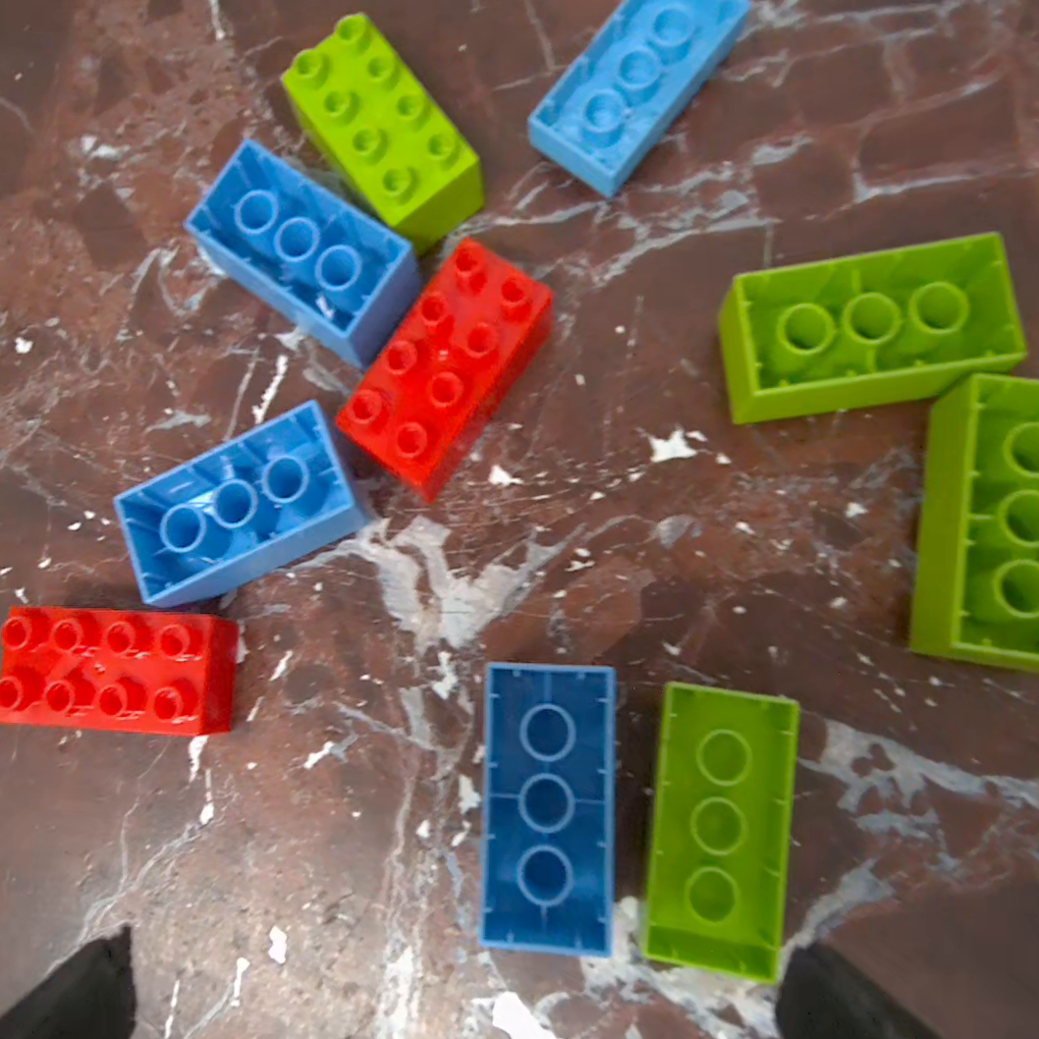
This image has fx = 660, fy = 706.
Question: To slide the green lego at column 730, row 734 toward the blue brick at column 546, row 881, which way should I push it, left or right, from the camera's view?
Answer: left

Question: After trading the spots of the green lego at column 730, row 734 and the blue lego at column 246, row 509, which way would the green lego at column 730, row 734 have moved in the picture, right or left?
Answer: left

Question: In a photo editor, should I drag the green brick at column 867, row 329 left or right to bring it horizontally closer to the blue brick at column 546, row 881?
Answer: left

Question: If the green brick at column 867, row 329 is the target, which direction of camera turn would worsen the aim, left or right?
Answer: left

